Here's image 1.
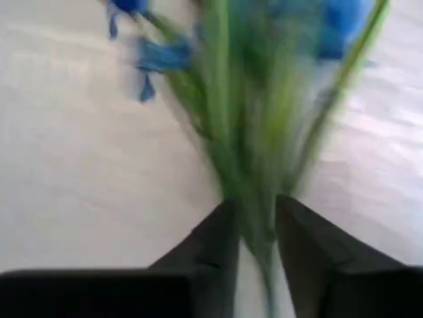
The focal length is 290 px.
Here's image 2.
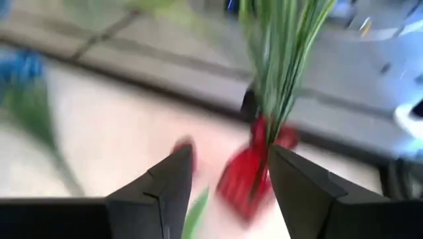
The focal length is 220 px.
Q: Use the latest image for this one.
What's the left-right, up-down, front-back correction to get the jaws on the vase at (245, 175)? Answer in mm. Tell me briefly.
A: That's 25 millimetres right, 75 millimetres down and 87 millimetres forward.
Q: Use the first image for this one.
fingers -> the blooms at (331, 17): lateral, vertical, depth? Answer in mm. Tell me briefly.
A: That's 47 millimetres right, 73 millimetres up and 89 millimetres forward.
